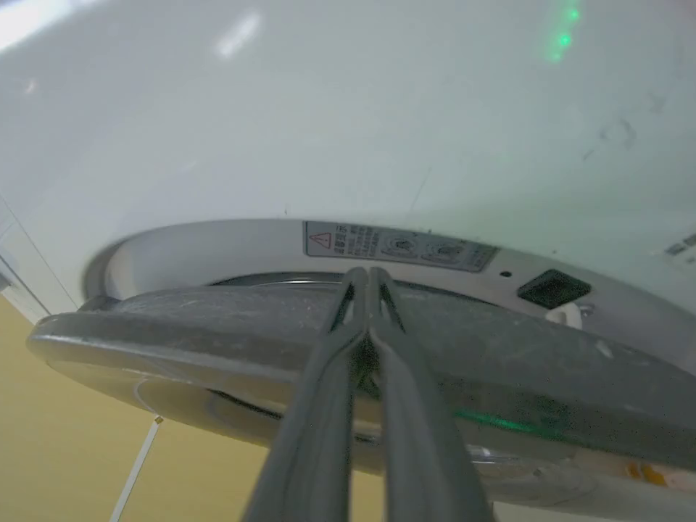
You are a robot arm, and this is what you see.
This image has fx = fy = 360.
* **the spot at (266,89) depth value (cm):** 8
* **the spot at (354,249) range from camera (cm):** 16
* **the spot at (649,283) depth (from camera) (cm):** 11
* **measured depth of the spot at (405,131) (cm):** 8
